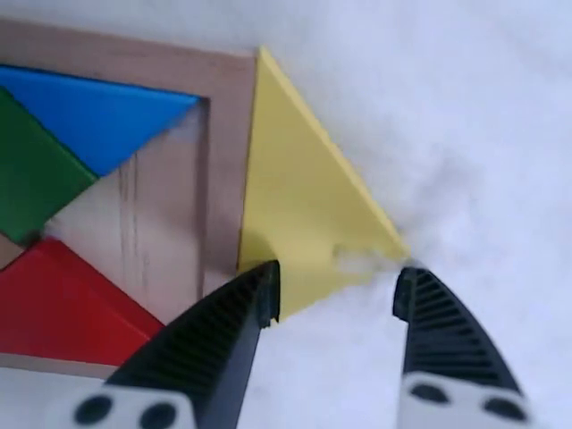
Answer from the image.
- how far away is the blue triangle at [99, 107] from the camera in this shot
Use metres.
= 0.108
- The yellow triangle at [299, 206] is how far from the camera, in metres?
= 0.124
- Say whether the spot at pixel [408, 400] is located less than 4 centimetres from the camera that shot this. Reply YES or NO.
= NO.
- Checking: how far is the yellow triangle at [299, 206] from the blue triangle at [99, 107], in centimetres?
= 6.2
